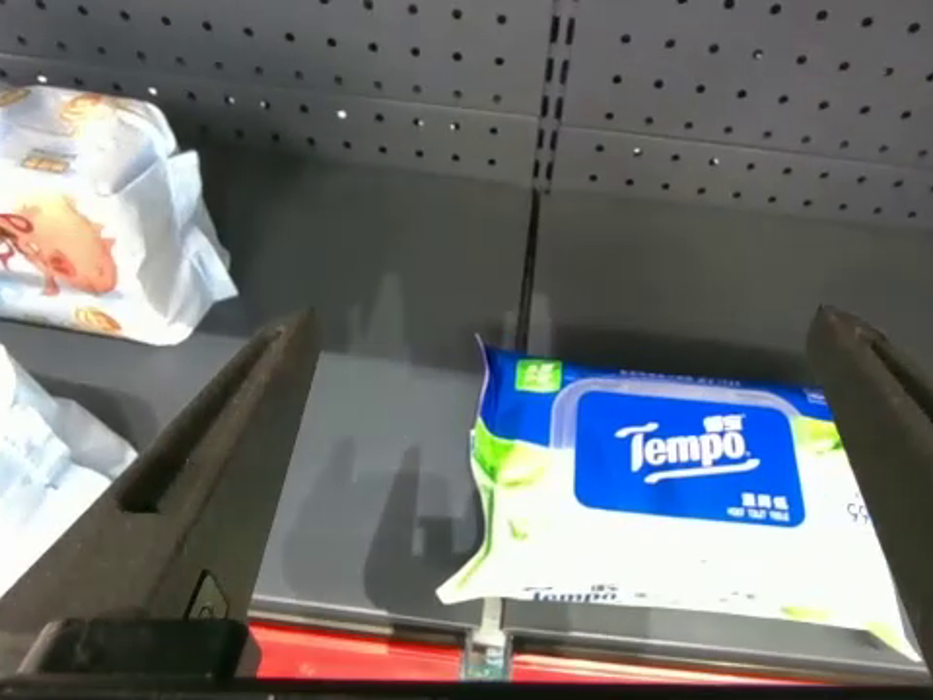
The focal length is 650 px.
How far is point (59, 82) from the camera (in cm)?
42.8
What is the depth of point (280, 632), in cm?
27.8
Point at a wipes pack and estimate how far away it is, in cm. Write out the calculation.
Pixel: (689, 485)
Edges: (678, 609), (705, 380)
Apparent span = √((705 - 678)² + (609 - 380)²) = 231 px
Actual span ≈ 10.4 cm
Distance = focal length × actual span / apparent span = 650 × 10.4 / 231 = 29.3 cm
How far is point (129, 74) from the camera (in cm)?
41.6
